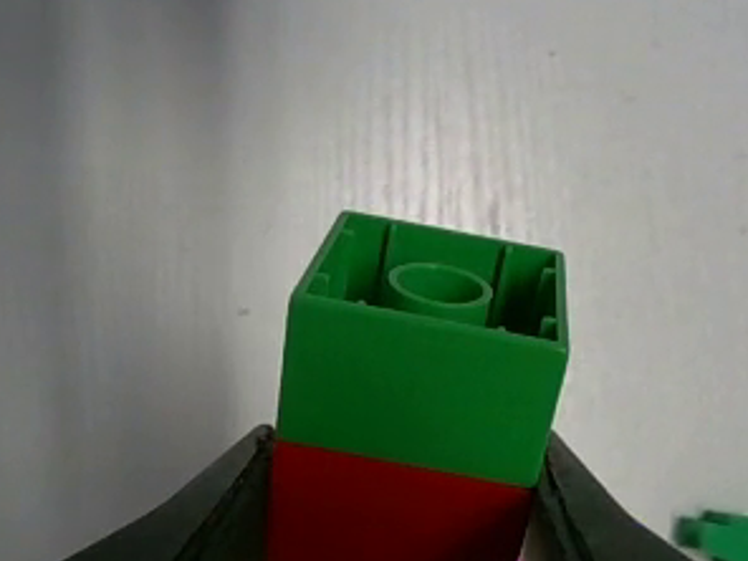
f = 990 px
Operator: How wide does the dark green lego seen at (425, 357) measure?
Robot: Best guess: 0.032 m.
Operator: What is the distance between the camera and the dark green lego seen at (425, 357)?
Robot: About 0.113 m from the camera.
